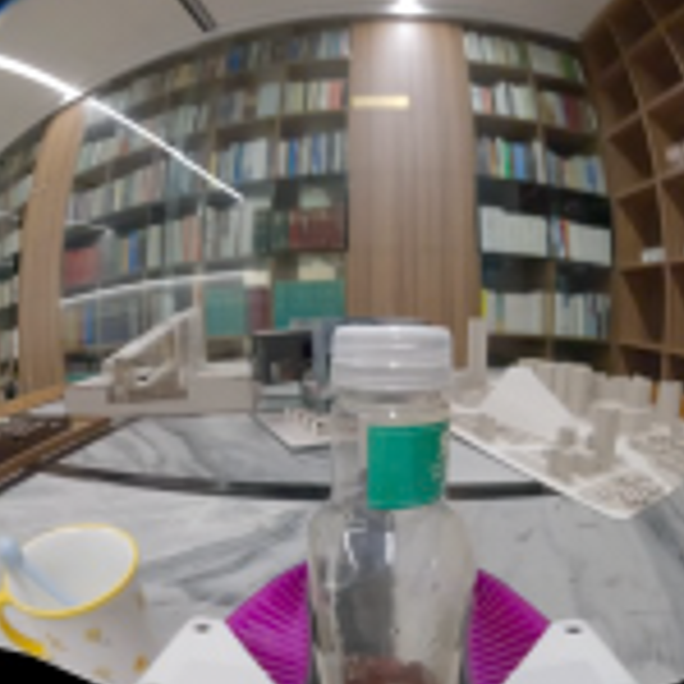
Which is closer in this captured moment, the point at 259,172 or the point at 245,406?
the point at 245,406

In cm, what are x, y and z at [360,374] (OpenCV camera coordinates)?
(0.5, 0.9, 10.9)

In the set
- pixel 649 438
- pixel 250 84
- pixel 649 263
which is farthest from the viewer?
pixel 250 84

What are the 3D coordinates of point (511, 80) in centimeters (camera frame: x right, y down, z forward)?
(110.4, -194.2, 220.0)

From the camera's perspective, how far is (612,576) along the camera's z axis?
24.2cm

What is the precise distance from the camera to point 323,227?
7.672 ft

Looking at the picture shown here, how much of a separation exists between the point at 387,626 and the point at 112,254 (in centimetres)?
307.5

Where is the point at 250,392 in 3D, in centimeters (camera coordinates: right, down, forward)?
(-21.2, 11.0, 90.2)

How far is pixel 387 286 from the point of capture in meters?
2.286

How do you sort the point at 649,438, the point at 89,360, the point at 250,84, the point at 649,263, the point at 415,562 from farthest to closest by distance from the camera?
the point at 89,360 > the point at 250,84 > the point at 649,263 > the point at 649,438 > the point at 415,562

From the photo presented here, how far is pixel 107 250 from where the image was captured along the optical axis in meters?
2.540

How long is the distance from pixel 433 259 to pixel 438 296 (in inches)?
8.50

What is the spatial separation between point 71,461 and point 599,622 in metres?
0.773

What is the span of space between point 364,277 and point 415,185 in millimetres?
635

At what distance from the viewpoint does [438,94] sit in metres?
2.182

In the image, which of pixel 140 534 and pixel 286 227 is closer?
pixel 140 534

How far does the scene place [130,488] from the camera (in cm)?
47.2

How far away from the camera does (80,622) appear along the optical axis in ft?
0.412

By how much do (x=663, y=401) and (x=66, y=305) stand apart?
3551mm

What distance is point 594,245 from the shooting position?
213.7 cm

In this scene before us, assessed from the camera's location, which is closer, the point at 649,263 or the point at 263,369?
the point at 263,369

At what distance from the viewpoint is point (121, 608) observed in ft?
0.485

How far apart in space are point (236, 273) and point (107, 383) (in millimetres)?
1598
